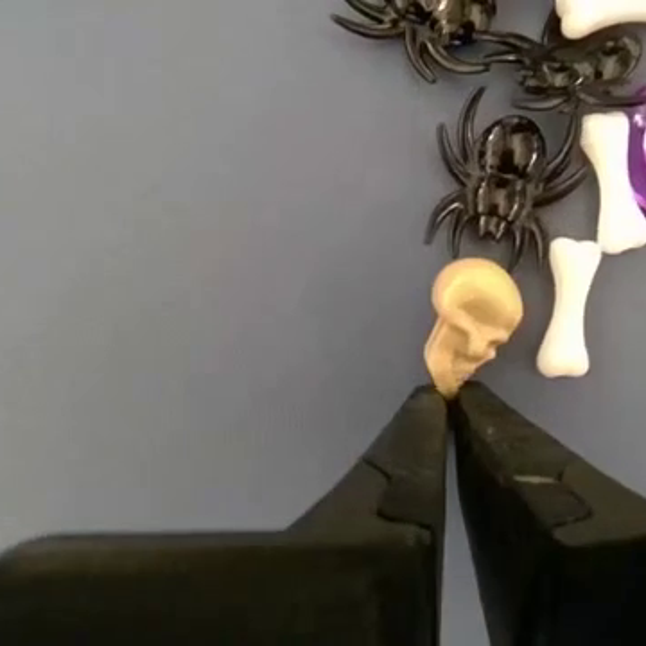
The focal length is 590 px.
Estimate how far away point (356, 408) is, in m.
0.110
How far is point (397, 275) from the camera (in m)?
0.109
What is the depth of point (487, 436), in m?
0.082
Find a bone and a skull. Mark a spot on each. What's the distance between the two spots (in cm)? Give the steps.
Bone: at (576, 253), depth ≈ 10.4 cm
Skull: at (476, 298), depth ≈ 9.5 cm
Difference in the image plane ≈ 2.1 cm
Depth difference = 10.4 - 9.5 = 0.9 cm
Straight-line distance = sqrt(difference in the image plane^2 + depth difference^2) = sqrt(2.1^2 + 0.9^2) = 2.3 cm
